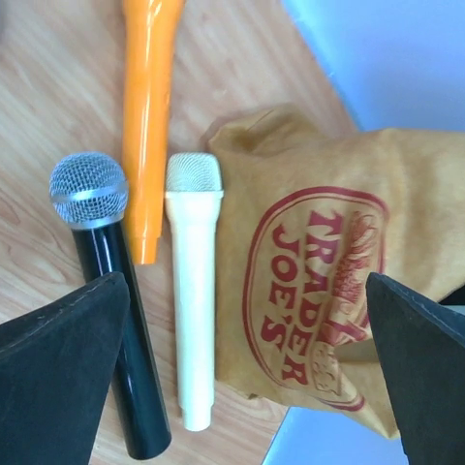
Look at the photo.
Would at least one of these be false in the camera view: 'the orange cylinder located at <141, 157> is left of the gripper', 'the gripper is right of the orange cylinder located at <141, 157>'?
=> no
The orange cylinder located at <141, 157> would end up on which side, left or right, if the picture were turned through 360°?
=> left
